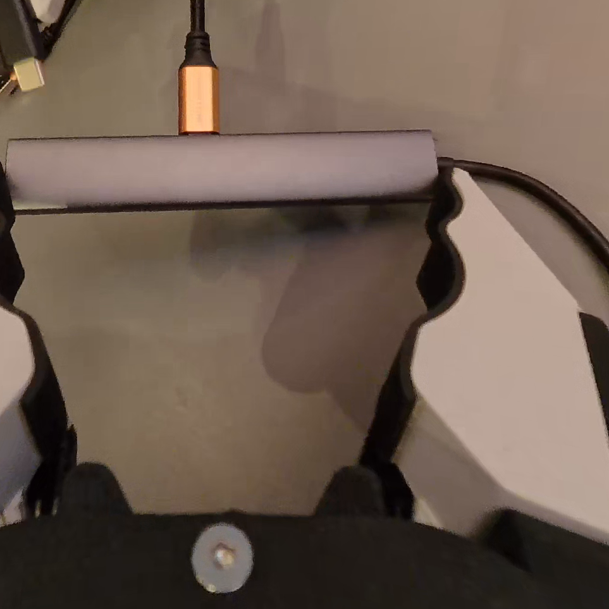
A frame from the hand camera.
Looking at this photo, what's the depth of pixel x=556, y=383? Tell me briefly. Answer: Roughly 8.2 centimetres from the viewpoint.
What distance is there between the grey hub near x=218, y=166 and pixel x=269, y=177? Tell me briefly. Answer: Roughly 1.5 centimetres in a straight line.
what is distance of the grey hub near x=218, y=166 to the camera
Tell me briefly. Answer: 13.5 centimetres from the camera.
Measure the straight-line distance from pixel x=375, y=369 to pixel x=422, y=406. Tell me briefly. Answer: Just about 8.8 centimetres.
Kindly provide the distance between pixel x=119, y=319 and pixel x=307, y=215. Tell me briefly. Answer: approx 8.4 centimetres
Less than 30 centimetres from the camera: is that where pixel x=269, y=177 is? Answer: yep
